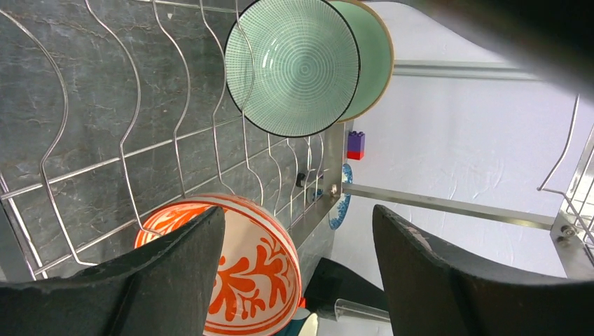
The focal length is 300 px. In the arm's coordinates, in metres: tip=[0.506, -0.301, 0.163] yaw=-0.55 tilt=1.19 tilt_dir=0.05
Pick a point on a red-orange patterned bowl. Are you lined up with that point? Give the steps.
Red-orange patterned bowl: at (256, 290)
Where the gripper would land, going straight down: (109, 166)
Gap right in the picture ≈ 0.038 m
Gap up in the picture ≈ -0.102 m
Picture right, in the arm's axes = (cos(yaw), sin(yaw)) = (cos(-0.55), sin(-0.55)) = (0.853, -0.523)
Picture up, in the arm's axes = (-sin(yaw), cos(yaw)) = (0.523, 0.853)
Move = gap right × picture right + gap up × picture up = 0.038 × (0.853, -0.523) + (-0.102) × (0.523, 0.853) = (-0.021, -0.107) m
Goal = tip + move = (0.506, -0.301) + (-0.021, -0.107) = (0.485, -0.408) m
Length of the move = √((-0.021)² + (-0.107)²) = 0.109 m
Lined up (within 0.02 m)? 0.109 ≥ 0.02, so no
